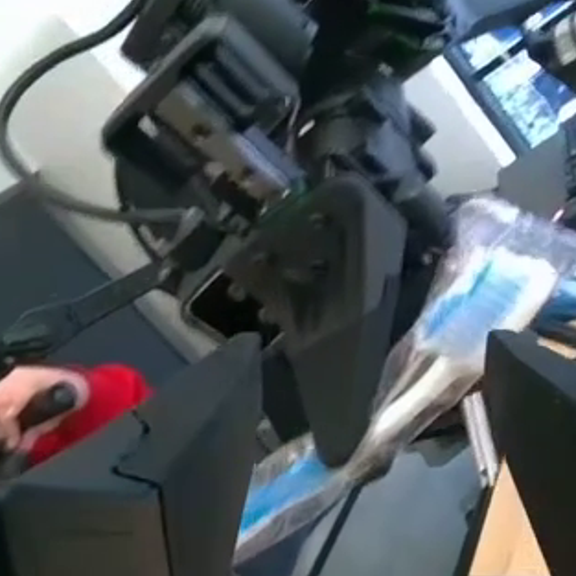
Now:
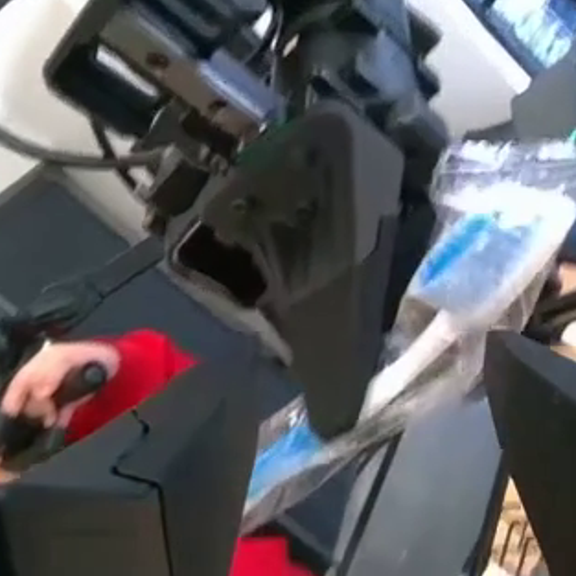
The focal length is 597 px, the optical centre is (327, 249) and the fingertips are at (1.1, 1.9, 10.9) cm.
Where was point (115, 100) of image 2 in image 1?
[155, 161]
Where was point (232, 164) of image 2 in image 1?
[254, 224]
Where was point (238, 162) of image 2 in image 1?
[260, 223]
